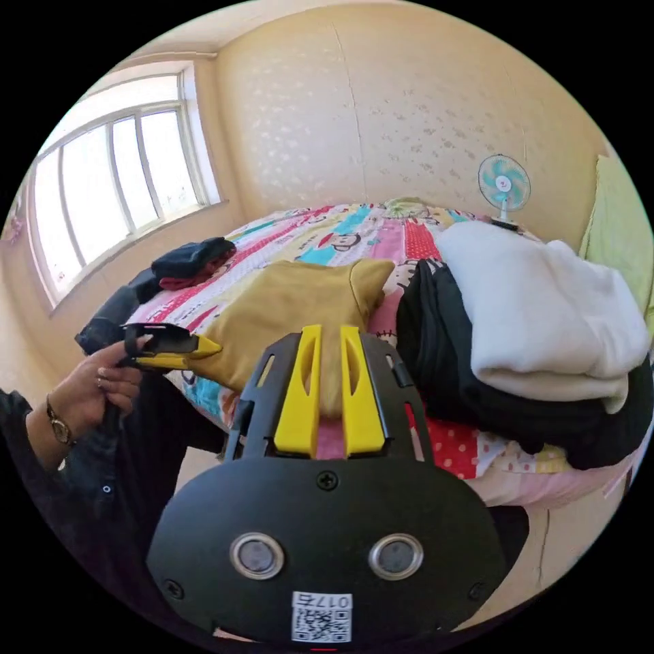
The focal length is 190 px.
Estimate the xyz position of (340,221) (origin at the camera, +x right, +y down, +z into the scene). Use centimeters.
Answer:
(6.9, -64.9, 99.2)

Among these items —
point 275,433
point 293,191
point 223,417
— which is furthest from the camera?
point 293,191

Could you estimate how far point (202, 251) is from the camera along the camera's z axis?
0.638 metres

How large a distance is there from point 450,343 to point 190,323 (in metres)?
0.507

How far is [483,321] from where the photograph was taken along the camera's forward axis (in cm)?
11.0

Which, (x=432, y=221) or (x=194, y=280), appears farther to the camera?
(x=432, y=221)

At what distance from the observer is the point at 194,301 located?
493 millimetres

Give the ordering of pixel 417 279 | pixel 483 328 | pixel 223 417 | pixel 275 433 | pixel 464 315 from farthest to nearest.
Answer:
pixel 417 279
pixel 223 417
pixel 464 315
pixel 483 328
pixel 275 433

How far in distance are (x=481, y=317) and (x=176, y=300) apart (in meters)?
0.768

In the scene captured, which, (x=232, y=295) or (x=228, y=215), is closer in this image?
(x=232, y=295)

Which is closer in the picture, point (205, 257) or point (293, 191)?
point (205, 257)

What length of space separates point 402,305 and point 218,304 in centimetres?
42.8

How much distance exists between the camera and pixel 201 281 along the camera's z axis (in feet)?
2.071

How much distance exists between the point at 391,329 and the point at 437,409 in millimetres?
153

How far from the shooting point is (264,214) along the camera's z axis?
1.840 m

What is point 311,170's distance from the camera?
54.04 inches

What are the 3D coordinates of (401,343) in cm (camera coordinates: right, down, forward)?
(10.0, 1.3, 25.3)

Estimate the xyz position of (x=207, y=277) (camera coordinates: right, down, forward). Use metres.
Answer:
(-0.472, -0.221, 0.644)

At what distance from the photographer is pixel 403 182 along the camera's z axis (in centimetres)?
119.2

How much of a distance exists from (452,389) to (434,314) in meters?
0.104

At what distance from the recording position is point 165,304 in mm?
522

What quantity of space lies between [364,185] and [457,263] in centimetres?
162.2

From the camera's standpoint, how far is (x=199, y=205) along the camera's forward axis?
60.69 inches
